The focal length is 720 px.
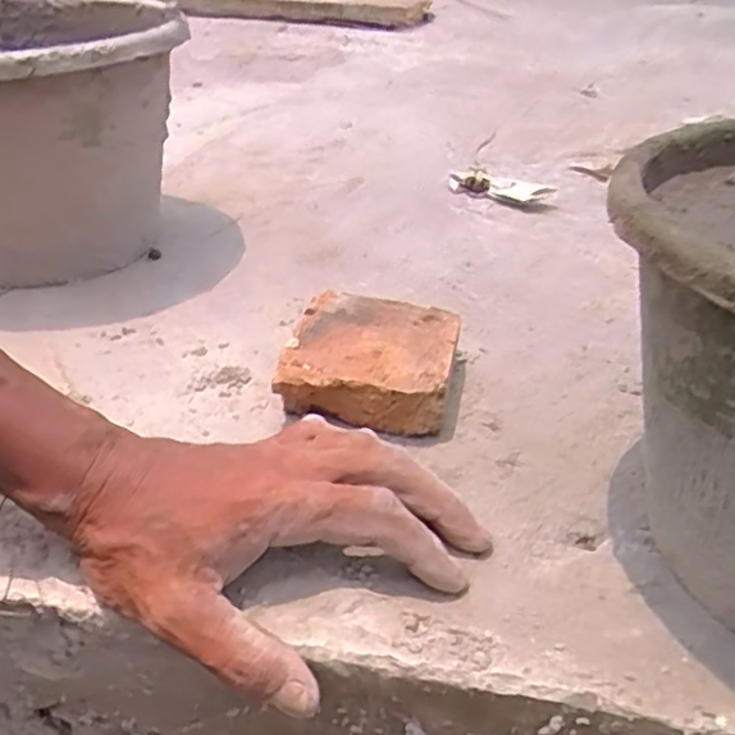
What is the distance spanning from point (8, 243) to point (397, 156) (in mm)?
456

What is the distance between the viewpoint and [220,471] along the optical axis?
0.31 metres

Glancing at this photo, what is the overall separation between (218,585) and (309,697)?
0.188 ft

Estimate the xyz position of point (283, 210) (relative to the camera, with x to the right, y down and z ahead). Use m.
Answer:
(-0.078, -0.146, 0.673)

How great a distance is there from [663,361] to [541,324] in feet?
0.74

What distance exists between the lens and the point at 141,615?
28.5 centimetres

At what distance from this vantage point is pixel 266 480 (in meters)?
0.30

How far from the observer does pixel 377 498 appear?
1.011 ft

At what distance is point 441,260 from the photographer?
1.957ft

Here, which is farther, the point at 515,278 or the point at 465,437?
the point at 515,278

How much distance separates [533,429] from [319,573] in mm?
162

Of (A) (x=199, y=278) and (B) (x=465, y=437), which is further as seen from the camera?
(A) (x=199, y=278)

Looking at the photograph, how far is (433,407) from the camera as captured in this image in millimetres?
397

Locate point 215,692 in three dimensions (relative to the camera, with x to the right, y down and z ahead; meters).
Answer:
(-0.069, 0.148, 0.329)

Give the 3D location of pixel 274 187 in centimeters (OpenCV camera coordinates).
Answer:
(-9.2, -17.8, 71.6)

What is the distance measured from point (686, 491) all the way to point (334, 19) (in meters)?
1.38

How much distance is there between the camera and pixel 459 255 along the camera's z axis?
60.6 cm

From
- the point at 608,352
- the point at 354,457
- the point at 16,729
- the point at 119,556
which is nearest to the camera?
the point at 119,556

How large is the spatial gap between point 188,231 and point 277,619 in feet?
1.32

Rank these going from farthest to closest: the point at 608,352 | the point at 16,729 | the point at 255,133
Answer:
the point at 255,133
the point at 608,352
the point at 16,729

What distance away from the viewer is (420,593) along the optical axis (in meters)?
0.32

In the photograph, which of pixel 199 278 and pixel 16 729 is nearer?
pixel 16 729

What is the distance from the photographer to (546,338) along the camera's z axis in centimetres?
49.8
